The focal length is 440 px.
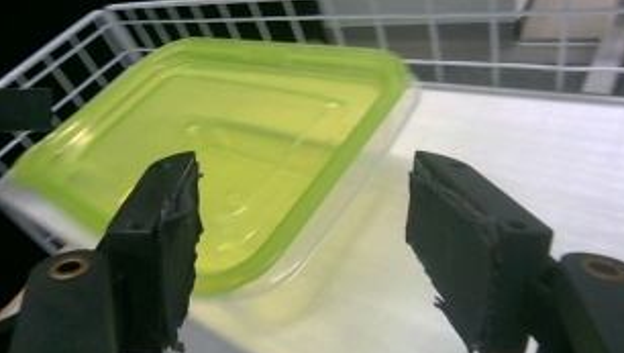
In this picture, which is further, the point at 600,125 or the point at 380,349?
the point at 600,125

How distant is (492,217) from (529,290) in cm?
1.2

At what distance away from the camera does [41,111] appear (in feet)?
0.739

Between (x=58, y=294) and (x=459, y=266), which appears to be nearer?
(x=58, y=294)

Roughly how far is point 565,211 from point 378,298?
15.6cm

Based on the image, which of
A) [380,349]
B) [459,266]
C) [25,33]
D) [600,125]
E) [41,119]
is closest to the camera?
[459,266]

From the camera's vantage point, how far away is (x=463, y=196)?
0.084 m

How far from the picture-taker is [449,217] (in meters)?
0.086

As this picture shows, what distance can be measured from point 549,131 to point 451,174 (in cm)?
36.4

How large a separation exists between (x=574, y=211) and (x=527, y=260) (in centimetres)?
32.6

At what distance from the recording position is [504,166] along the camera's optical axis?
39.5 cm

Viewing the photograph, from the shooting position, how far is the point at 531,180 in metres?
0.381

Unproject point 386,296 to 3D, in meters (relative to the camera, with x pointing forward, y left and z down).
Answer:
(0.349, -0.055, 0.092)

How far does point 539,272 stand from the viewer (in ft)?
0.242

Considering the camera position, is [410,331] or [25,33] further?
[25,33]

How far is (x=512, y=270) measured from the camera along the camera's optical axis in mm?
73

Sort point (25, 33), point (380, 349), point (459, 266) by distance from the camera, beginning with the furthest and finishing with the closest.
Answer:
point (25, 33)
point (380, 349)
point (459, 266)

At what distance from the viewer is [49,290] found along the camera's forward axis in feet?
0.203

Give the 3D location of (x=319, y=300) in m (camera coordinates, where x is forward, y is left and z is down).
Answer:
(0.360, -0.004, 0.099)

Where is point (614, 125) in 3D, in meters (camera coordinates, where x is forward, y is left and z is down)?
(0.392, -0.249, -0.043)

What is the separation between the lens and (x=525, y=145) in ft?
1.326

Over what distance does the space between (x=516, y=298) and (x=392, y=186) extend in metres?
0.340
